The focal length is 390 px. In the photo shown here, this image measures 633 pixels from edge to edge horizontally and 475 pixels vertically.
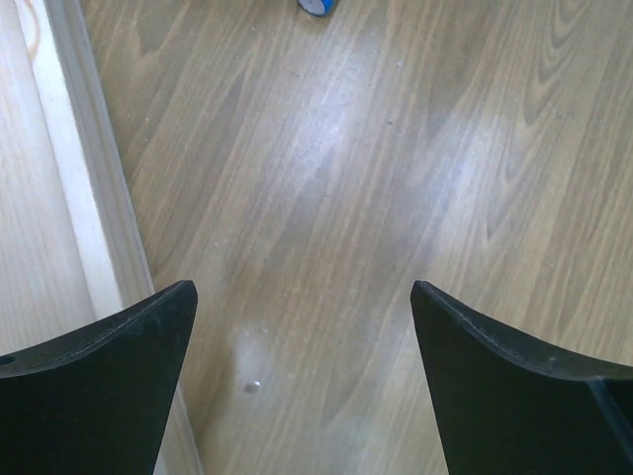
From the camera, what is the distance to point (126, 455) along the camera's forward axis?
9.7 cm

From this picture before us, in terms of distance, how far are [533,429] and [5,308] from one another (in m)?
0.313

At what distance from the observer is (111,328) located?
0.321 ft

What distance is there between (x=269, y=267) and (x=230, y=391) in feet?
0.293

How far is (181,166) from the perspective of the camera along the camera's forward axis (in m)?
0.273

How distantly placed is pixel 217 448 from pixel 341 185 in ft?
0.665

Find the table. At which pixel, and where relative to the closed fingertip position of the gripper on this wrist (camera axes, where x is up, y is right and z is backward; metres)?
(396, 148), offset (0.087, 0.063, -0.133)

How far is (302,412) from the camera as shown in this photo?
269 millimetres

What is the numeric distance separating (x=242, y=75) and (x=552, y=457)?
0.282 metres

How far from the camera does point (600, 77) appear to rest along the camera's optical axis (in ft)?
0.967

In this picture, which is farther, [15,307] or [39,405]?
[15,307]

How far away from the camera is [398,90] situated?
11.22 inches

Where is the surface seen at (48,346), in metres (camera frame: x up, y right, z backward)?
(-0.024, -0.061, -0.086)

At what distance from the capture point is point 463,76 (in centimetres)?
28.8

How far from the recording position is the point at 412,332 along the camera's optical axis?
0.276 meters

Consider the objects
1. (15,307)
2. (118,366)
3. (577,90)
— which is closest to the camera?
(118,366)

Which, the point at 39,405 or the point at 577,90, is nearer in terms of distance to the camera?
the point at 39,405

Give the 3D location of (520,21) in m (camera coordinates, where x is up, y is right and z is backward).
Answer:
(0.169, 0.155, -0.293)
